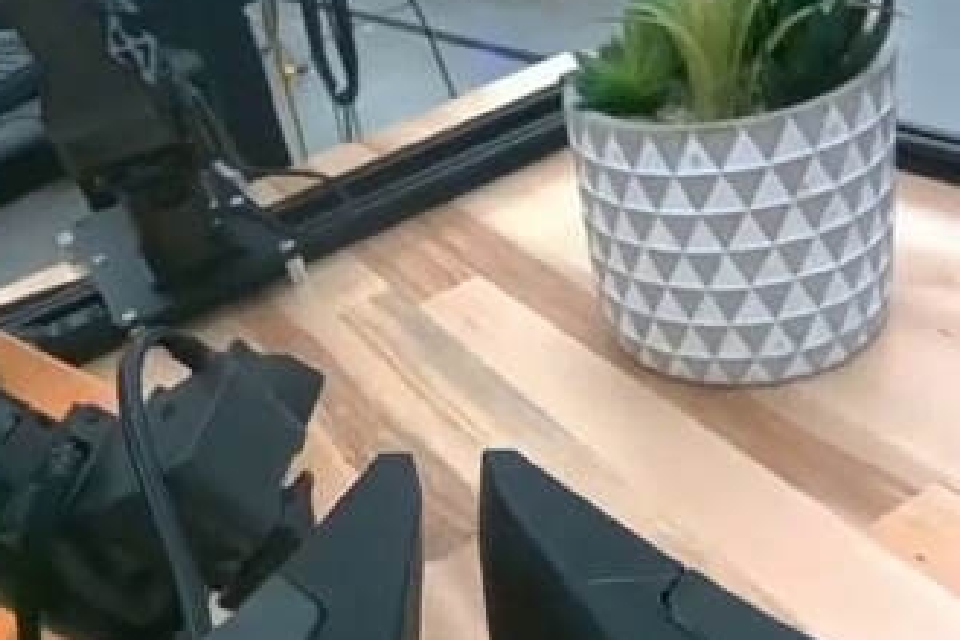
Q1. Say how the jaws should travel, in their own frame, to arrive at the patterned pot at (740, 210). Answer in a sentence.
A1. It's 13.8cm right, 3.3cm down and 26.4cm forward.

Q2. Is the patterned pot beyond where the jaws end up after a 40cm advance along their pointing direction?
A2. no

